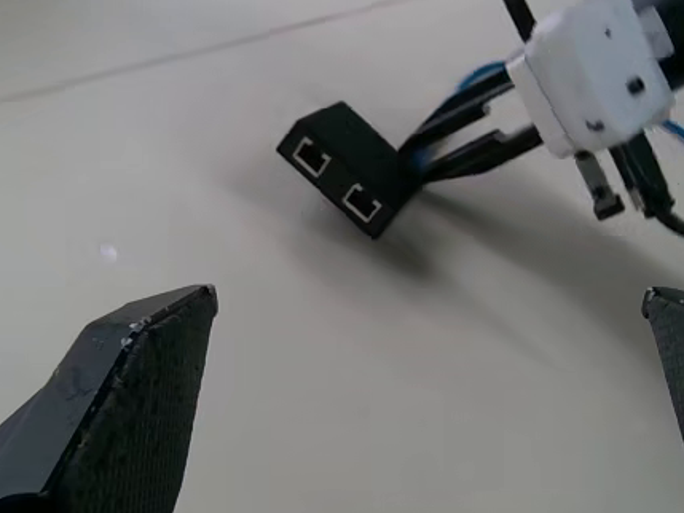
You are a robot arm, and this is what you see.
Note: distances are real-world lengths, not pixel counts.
Measured point to point, the point at <353, 244> and the point at <174, 317> are 193 millimeters apart.
Measured point to point, the point at <445, 220> and the point at <644, 158> are 93 millimeters apart.
Measured point to point, the point at <474, 166> and the point at <334, 115> are 69 millimeters apart.
The point at <644, 158> appears at a camera distance of 247 millimeters.
The depth of the point at <474, 166> is 291 millimeters.
As far as I can tell, the point at <334, 115> is 290 millimeters from the camera.
Seen from the camera, the point at <353, 244> lies at a depth of 275 millimeters.
